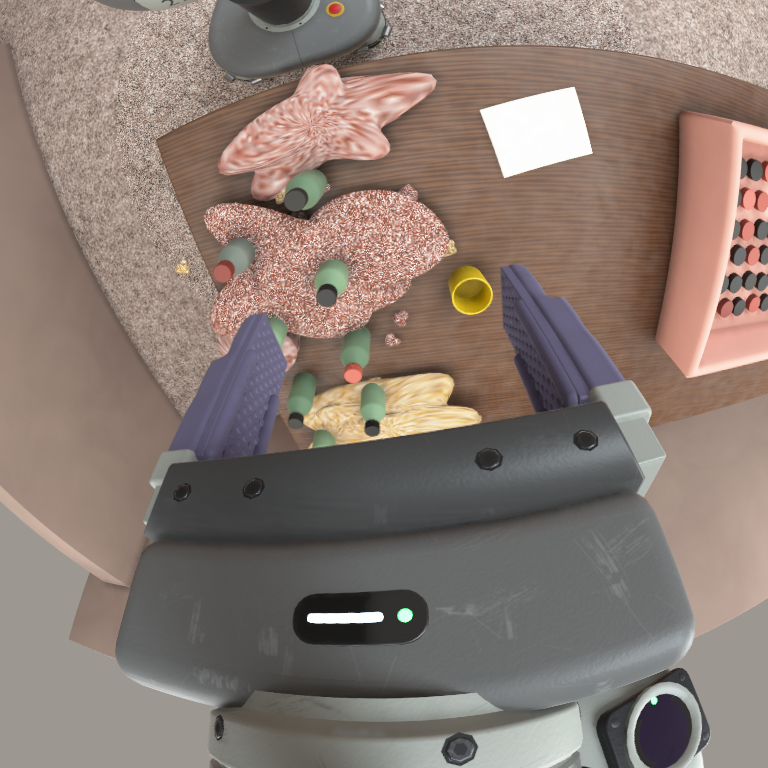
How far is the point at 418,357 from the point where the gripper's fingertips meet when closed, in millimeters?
620

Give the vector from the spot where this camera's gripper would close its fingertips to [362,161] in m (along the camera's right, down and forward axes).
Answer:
(-0.034, -0.319, 0.367)

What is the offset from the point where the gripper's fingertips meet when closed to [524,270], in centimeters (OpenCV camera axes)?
(5.1, -1.5, -2.2)

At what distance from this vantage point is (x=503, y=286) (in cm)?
13.7

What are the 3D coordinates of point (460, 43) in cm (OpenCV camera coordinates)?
(24.8, -110.6, 85.8)

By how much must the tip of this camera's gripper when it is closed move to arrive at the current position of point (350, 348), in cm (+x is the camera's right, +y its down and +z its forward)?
(-5.9, -3.4, 50.1)

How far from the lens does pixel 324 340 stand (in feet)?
2.422

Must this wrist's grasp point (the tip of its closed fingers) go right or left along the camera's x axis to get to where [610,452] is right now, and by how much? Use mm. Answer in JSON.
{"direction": "right", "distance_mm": 38}

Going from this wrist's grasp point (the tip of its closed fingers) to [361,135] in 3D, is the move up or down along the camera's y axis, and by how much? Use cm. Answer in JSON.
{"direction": "up", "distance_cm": 33.5}

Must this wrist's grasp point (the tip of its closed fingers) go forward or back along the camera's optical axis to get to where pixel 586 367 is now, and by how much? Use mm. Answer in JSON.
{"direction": "back", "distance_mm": 67}

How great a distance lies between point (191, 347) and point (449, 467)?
1.845 m

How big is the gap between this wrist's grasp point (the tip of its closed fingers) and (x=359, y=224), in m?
0.462

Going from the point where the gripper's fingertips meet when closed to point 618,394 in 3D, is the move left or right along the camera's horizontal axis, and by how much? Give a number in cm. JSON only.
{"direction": "right", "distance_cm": 5.2}

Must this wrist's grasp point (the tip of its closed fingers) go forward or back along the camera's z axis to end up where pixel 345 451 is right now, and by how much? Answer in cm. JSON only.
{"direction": "back", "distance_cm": 8.2}

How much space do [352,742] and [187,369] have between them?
77.59 inches

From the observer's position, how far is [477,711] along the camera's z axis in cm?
3.2

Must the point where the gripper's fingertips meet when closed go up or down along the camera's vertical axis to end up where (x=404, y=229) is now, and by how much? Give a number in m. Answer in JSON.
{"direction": "up", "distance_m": 0.217}

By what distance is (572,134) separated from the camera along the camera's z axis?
466mm

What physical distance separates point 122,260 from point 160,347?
481 mm

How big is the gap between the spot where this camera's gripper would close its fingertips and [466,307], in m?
0.524
